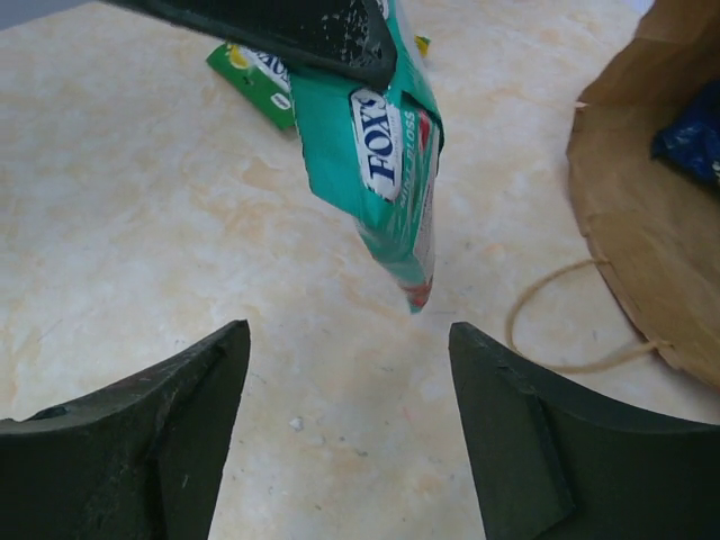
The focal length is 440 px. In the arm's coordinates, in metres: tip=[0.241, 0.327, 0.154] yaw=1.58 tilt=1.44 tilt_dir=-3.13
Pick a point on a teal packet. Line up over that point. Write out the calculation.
Teal packet: at (371, 143)
Where the gripper would land: (345, 429)
Gap right in the image ~ 0.004 m
Gap up in the image ~ 0.033 m
Image right, in the arm's axes = (cos(yaw), sin(yaw)) = (cos(1.58), sin(1.58)) = (-0.009, 1.000)
Image up, in the arm's axes = (-sin(yaw), cos(yaw)) = (-1.000, -0.009)
Move = gap right * image right + gap up * image up = 0.004 * (-0.009, 1.000) + 0.033 * (-1.000, -0.009) = (-0.033, 0.004) m
New position = tip + move = (0.241, 0.327) + (-0.033, 0.004) = (0.208, 0.331) m
Distance to move = sqrt((-0.033)**2 + 0.004**2) = 0.033 m
Lined up already (within 0.02 m)? 0.033 >= 0.02, so no
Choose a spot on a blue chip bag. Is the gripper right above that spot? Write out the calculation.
Blue chip bag: at (689, 143)
Where the gripper would land: (345, 429)
Gap right in the image ~ 0.266 m
Gap up in the image ~ 0.210 m
Image right, in the arm's axes = (cos(yaw), sin(yaw)) = (cos(1.58), sin(1.58)) = (-0.009, 1.000)
Image up, in the arm's axes = (-sin(yaw), cos(yaw)) = (-1.000, -0.009)
Move = gap right * image right + gap up * image up = 0.266 * (-0.009, 1.000) + 0.210 * (-1.000, -0.009) = (-0.212, 0.264) m
New position = tip + move = (0.241, 0.327) + (-0.212, 0.264) = (0.029, 0.591) m
Distance to move = sqrt((-0.212)**2 + 0.264**2) = 0.339 m
Lined up (within 0.02 m)? 0.339 >= 0.02, so no
